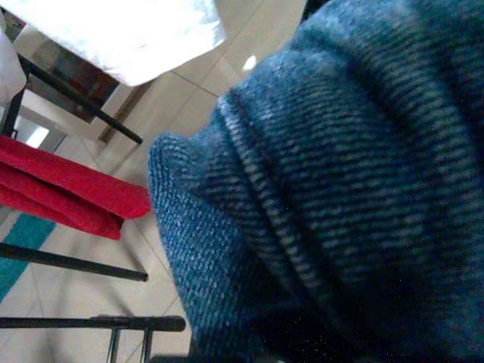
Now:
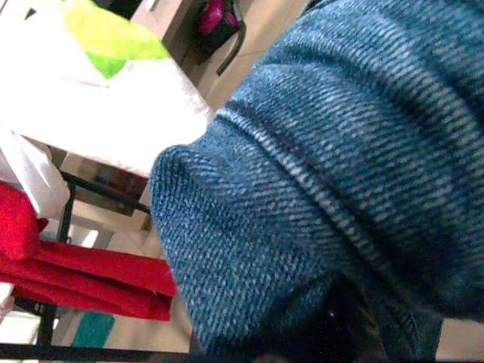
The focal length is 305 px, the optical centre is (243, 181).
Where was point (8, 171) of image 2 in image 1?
out of view
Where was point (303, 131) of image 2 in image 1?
moved
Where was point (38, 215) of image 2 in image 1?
out of view
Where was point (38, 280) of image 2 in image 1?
out of view
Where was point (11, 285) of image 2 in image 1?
out of view
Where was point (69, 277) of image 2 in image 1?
[14, 179]
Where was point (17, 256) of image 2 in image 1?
out of view
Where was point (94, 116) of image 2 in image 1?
out of view
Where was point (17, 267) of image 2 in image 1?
out of view
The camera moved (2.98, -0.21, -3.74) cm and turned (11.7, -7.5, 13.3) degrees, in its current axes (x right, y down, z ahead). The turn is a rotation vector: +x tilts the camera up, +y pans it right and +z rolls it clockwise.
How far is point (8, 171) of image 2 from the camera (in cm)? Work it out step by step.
Match in image 1: out of view, so can't triangulate
Depth by eye ≈ 29.8 cm
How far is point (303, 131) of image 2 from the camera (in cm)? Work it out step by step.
Match in image 1: it moved, so can't triangulate
Depth by eye ≈ 5.6 cm
